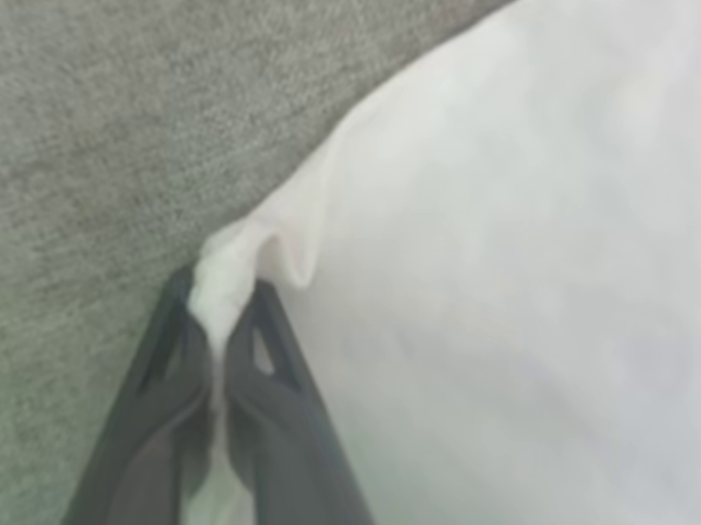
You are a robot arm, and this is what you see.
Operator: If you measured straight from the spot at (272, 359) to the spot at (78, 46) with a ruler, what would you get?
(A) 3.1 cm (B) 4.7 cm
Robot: B
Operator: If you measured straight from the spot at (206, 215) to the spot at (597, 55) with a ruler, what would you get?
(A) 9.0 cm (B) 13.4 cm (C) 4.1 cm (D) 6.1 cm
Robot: D
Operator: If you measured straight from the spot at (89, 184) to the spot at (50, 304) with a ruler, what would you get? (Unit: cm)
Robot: 1.7 cm
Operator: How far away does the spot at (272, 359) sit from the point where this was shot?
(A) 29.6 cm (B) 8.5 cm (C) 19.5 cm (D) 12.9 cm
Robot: B
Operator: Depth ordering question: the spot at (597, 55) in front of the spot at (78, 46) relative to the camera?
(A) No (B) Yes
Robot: A
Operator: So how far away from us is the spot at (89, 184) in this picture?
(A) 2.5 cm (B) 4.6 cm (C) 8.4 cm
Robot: C
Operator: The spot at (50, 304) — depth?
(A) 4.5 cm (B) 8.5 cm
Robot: B
